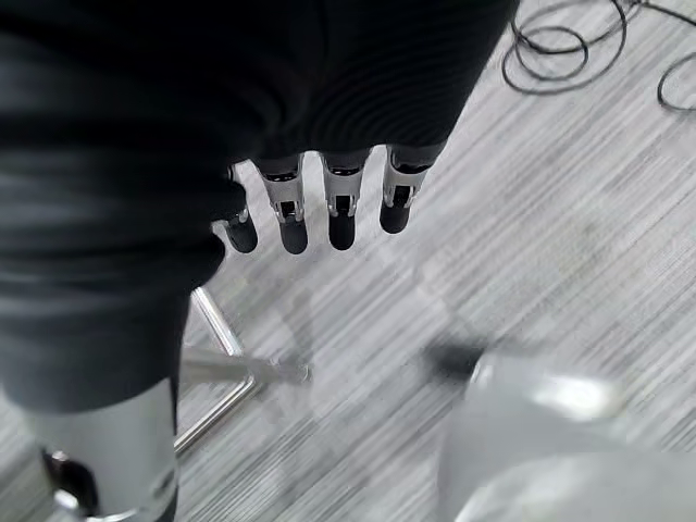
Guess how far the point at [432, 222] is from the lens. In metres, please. About 0.632m
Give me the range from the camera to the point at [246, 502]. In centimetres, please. About 60.8cm
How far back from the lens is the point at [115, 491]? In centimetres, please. About 6.7cm
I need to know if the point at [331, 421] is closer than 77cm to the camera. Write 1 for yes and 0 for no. 1
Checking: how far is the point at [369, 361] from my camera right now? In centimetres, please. About 60.9cm
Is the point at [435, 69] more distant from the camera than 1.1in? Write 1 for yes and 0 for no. 1
